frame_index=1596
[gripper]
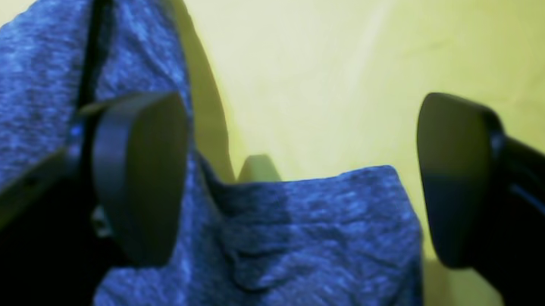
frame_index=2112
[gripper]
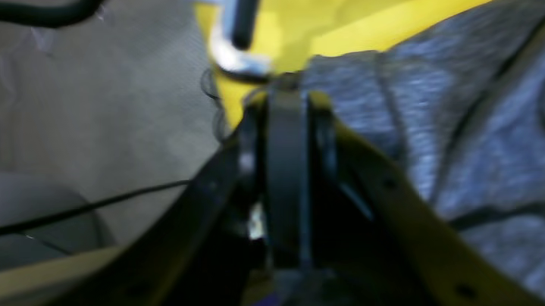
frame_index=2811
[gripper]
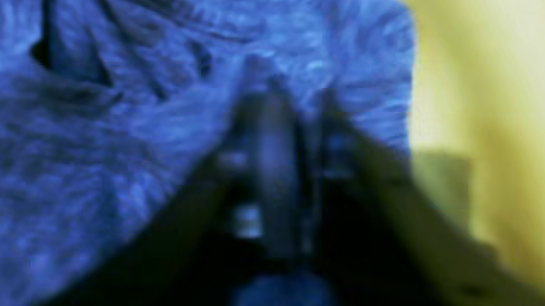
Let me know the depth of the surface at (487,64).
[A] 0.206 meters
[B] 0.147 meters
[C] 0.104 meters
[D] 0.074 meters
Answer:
[C] 0.104 meters
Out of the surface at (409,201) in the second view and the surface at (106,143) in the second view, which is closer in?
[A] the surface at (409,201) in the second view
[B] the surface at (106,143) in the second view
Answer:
[A] the surface at (409,201) in the second view
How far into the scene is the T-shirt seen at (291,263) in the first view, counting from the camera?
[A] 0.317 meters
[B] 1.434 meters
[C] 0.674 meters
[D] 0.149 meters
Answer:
[D] 0.149 meters
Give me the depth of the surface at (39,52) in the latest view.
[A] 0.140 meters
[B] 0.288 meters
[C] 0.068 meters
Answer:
[A] 0.140 meters
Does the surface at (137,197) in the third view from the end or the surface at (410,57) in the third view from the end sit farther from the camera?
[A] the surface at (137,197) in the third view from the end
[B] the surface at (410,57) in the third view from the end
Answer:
[B] the surface at (410,57) in the third view from the end
